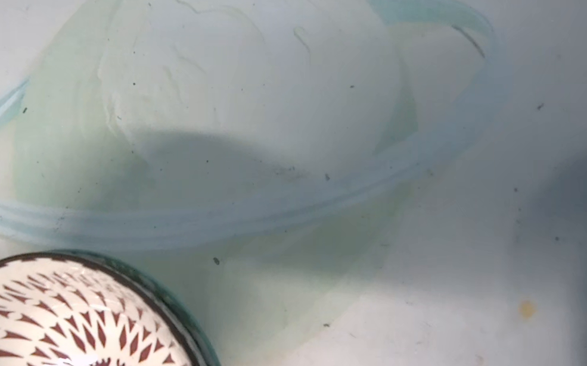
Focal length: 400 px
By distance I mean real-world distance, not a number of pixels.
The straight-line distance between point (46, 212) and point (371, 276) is six inches.
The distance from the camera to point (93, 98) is eight inches.
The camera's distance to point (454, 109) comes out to eight inches.
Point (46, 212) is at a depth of seven inches.
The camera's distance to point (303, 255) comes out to seven inches.
